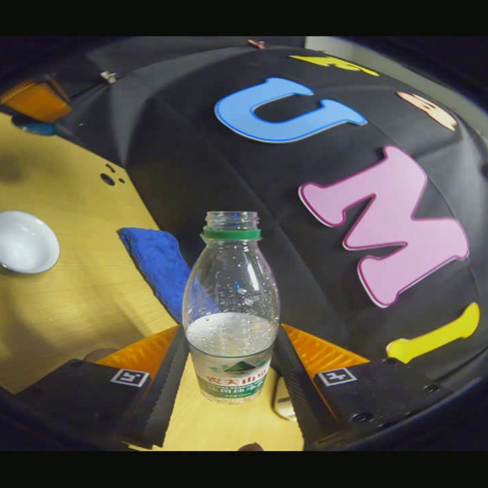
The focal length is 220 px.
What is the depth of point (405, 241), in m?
0.377
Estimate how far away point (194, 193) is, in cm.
58.3
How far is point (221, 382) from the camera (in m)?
0.126
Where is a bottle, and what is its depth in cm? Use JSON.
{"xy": [231, 307], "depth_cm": 11.5}
